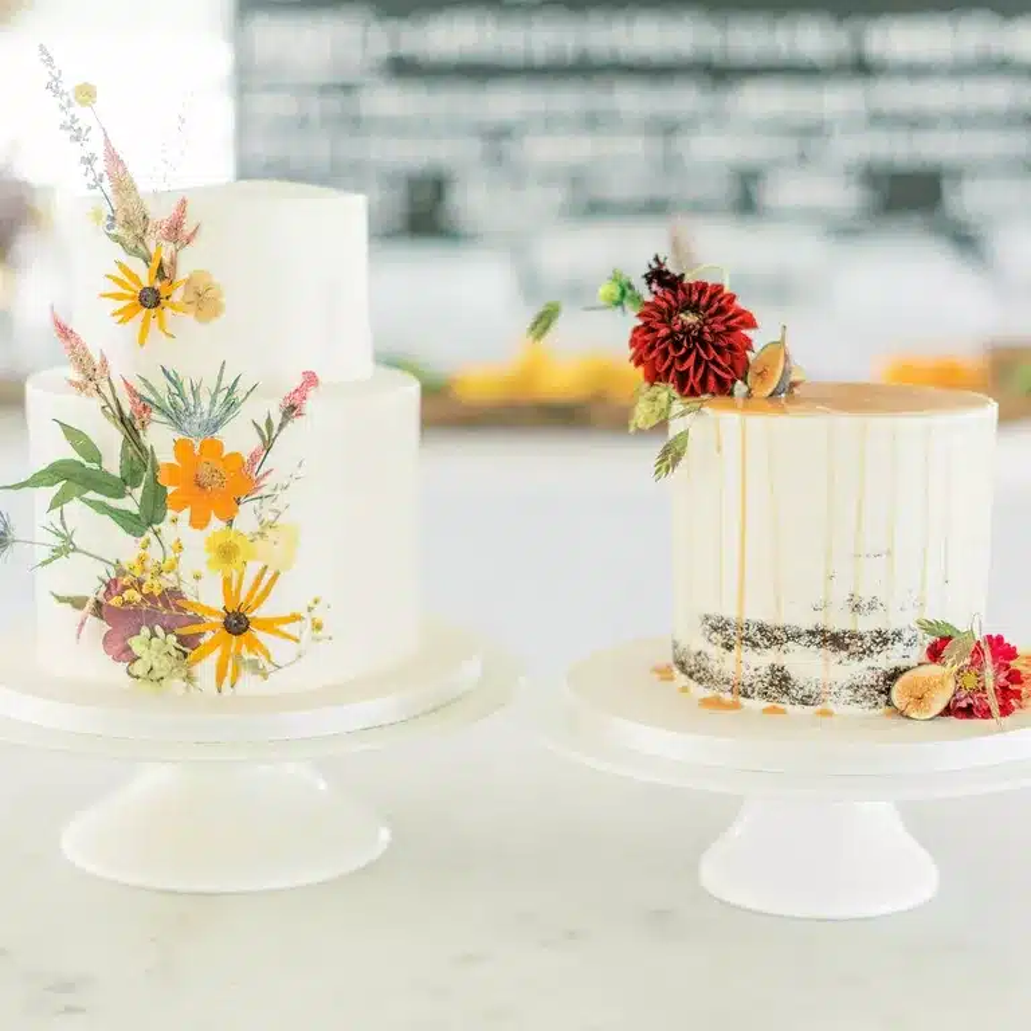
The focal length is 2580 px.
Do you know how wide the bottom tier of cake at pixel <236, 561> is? My estimate is 20.1 centimeters.
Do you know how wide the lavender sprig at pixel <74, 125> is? My estimate is 1.2 centimeters.
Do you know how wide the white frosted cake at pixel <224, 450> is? My estimate is 20.5 centimeters.
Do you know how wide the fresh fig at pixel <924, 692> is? My estimate is 2.6 centimeters.
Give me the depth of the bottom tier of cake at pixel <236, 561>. Depth: 133.2 centimeters.
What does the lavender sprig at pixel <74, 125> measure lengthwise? My estimate is 9.4 centimeters.
